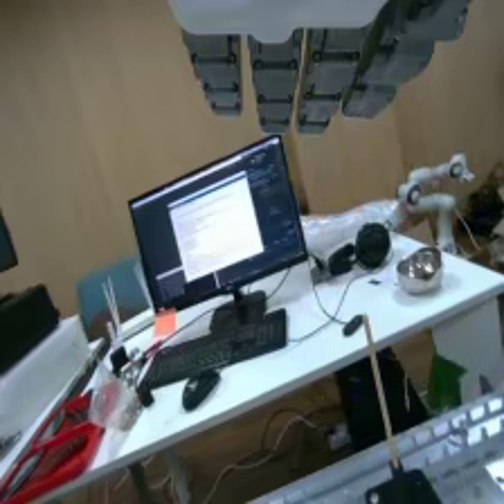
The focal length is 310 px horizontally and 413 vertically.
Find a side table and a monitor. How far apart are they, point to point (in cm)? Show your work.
Side table: pixel (327, 338), depth ~ 77.0 cm
Monitor: pixel (221, 230), depth ~ 103.3 cm
Offset across the image ~ 36.4 cm
Depth offset = 103.3 - 77.0 = 26.3 cm
Straight-line distance = sqrt(offset across the image**2 + depth offset**2) = sqrt(36.4**2 + 26.3**2) = 44.9 cm
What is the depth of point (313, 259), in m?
1.216
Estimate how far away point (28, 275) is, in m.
2.751
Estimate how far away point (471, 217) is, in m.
2.777
